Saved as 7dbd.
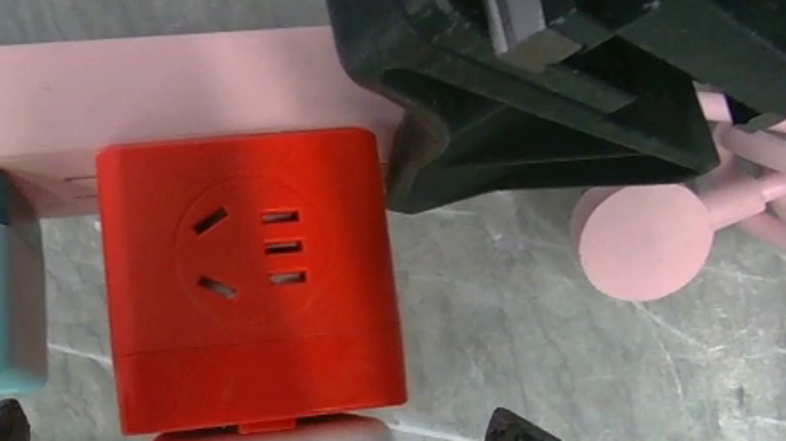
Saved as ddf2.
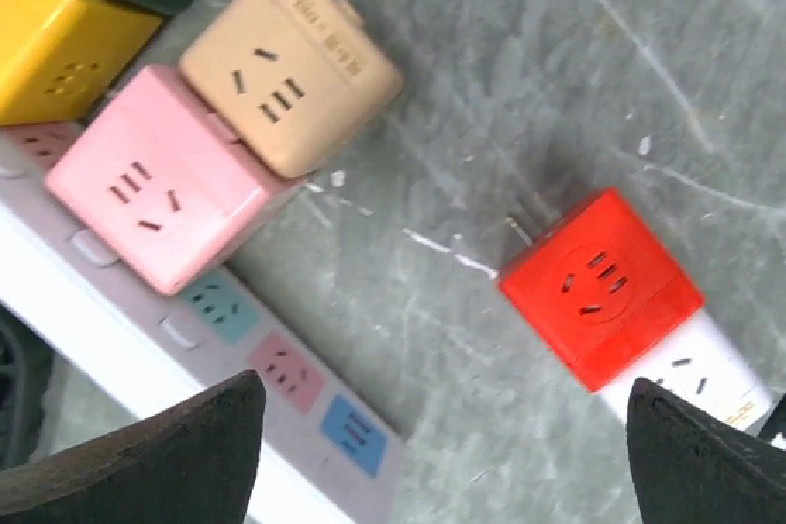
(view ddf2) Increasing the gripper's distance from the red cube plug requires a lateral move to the left.
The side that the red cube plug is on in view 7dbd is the left.
